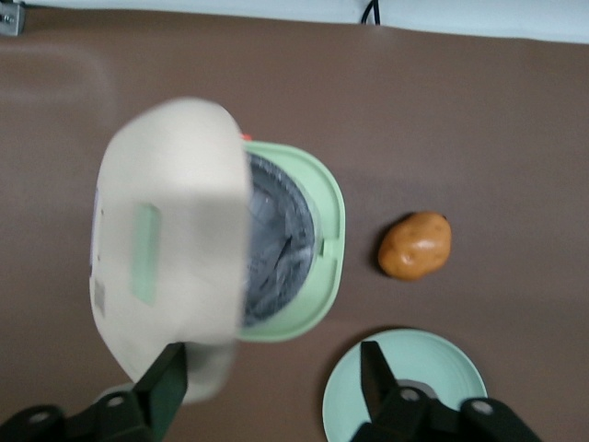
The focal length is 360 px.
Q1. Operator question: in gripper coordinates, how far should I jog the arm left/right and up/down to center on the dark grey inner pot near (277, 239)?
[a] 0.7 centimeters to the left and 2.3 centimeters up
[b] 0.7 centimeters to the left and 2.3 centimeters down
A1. a

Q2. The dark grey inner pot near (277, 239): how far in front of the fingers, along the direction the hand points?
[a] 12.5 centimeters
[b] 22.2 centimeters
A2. a

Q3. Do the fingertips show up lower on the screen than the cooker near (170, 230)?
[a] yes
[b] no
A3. a

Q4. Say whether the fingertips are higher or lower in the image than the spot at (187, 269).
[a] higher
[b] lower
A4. b

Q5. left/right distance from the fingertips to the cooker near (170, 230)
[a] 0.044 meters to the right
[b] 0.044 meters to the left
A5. b

